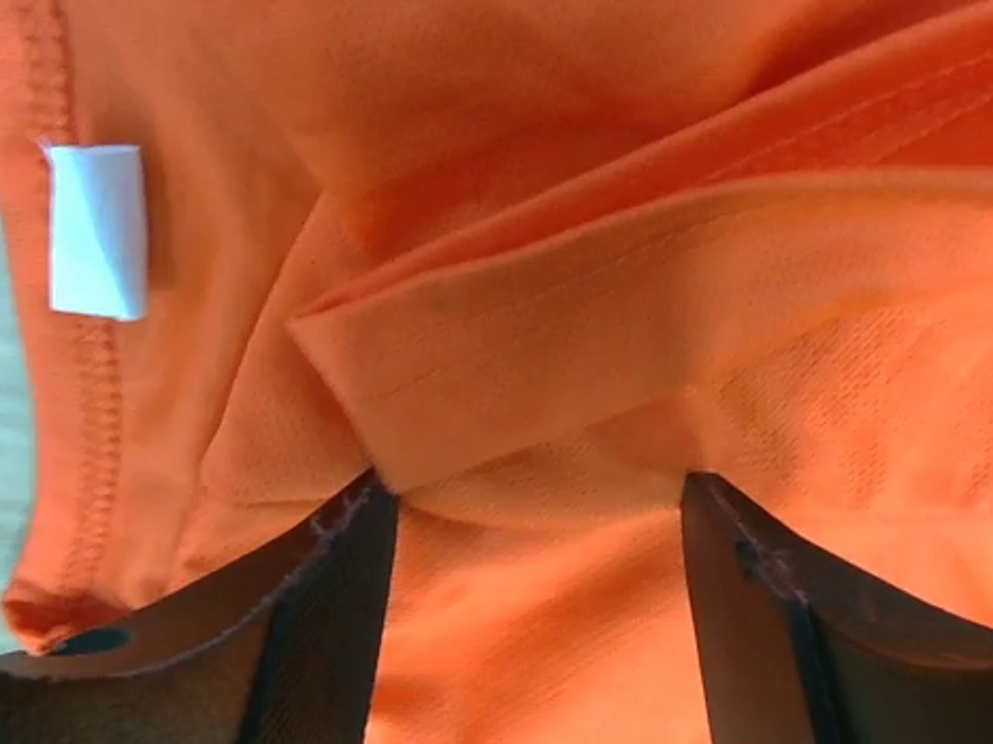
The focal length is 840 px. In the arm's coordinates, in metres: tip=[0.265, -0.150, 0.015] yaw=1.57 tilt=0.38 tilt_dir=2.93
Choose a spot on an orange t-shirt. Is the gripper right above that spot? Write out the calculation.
Orange t-shirt: pixel (570, 190)
Where the gripper would land: (545, 490)
Gap right in the image ≈ 0.003 m
Gap up in the image ≈ 0.055 m
Image right, in the arm's axes = (cos(yaw), sin(yaw)) = (cos(1.57), sin(1.57)) = (0.001, 1.000)
Image up, in the arm's axes = (-sin(yaw), cos(yaw)) = (-1.000, 0.001)
Move = gap right × image right + gap up × image up = 0.003 × (0.001, 1.000) + 0.055 × (-1.000, 0.001) = (-0.055, 0.003) m
Goal = tip + move = (0.265, -0.150) + (-0.055, 0.003) = (0.210, -0.147) m
Distance to move = √((-0.055)² + 0.003²) = 0.055 m
Lined up (within 0.02 m)? 0.055 ≥ 0.02, so no
